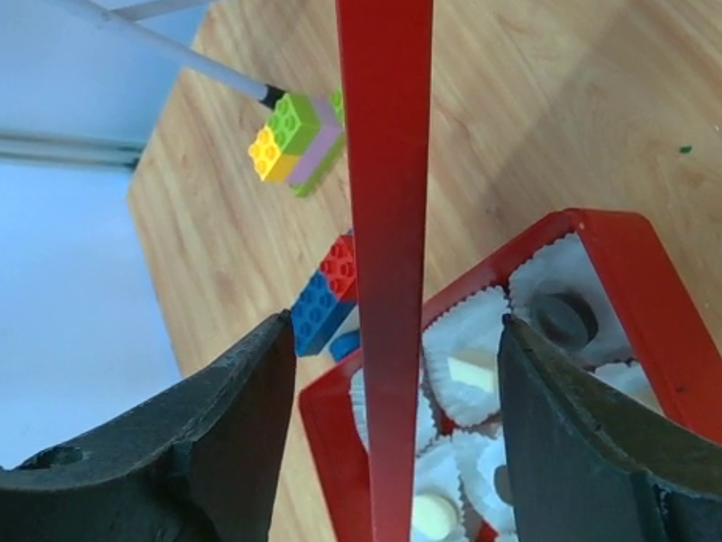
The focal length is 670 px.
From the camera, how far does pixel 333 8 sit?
0.522 m

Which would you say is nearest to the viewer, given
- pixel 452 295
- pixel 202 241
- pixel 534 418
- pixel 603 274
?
pixel 534 418

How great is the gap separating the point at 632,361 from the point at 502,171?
0.447 feet

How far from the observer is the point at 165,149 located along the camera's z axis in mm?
768

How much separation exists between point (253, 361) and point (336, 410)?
365 mm

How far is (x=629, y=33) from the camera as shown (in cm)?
32.8

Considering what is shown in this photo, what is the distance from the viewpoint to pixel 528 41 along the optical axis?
37.7 cm

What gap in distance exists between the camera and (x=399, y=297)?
12.0 centimetres

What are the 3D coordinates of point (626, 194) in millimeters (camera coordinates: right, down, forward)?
(135, -39, 333)

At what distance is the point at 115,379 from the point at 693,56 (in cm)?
61.8

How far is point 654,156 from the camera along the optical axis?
321 millimetres

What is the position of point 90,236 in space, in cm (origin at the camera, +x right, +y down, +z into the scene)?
(-31.5, -4.0, 80.3)

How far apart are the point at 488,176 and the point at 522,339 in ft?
0.949

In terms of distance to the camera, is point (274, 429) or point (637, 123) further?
point (637, 123)

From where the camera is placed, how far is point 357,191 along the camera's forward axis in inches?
4.03

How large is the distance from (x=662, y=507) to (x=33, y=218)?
831 mm

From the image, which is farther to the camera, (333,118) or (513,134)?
(333,118)

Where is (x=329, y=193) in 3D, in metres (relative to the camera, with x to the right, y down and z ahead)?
(-0.024, -0.061, 0.529)

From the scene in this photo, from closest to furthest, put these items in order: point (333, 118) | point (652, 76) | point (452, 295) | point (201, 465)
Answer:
point (201, 465) < point (652, 76) < point (452, 295) < point (333, 118)

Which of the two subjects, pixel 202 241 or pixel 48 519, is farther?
pixel 202 241

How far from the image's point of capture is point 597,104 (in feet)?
1.127

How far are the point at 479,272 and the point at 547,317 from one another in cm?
4.3

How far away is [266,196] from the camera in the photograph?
0.601m
